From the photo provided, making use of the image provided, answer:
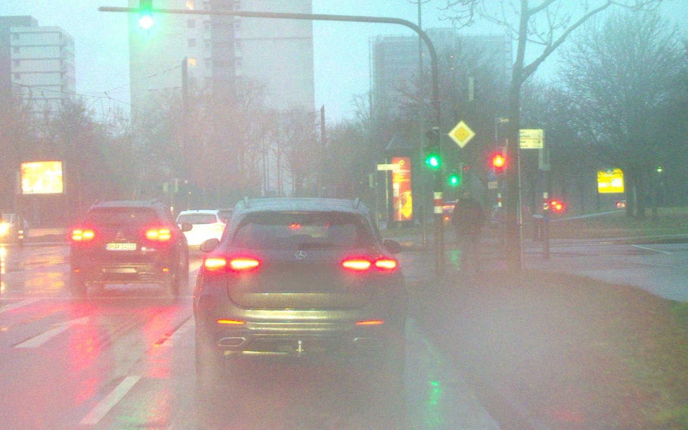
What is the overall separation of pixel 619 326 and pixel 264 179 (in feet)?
13.9

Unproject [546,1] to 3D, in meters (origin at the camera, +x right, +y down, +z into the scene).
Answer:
(2.87, -3.00, 22.45)

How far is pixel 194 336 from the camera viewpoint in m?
13.0

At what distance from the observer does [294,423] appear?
13.0 meters

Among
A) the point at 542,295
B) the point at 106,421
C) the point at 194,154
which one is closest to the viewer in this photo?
the point at 106,421

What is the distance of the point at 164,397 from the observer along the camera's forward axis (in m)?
13.1

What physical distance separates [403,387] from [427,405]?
0.81 feet

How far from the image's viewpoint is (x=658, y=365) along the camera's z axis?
11999mm

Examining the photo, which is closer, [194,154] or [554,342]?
[194,154]

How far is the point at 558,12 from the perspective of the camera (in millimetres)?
22312

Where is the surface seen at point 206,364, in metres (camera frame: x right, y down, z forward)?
(-1.11, 1.20, 12.90)

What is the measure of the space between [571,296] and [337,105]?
813 centimetres

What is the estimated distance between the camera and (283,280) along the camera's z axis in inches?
511

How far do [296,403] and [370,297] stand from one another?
3.45 ft

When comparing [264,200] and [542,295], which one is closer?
[264,200]

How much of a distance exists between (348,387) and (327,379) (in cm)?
20

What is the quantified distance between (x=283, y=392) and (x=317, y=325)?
23.9 inches

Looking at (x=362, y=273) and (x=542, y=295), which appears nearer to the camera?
(x=362, y=273)

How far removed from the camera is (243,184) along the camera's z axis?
13.1m

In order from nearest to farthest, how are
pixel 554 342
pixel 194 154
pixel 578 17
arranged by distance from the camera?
pixel 194 154
pixel 554 342
pixel 578 17

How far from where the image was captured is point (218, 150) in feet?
42.3

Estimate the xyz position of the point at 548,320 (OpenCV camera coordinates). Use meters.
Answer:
(2.24, 1.15, 17.37)

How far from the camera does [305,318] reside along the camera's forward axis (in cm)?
1301
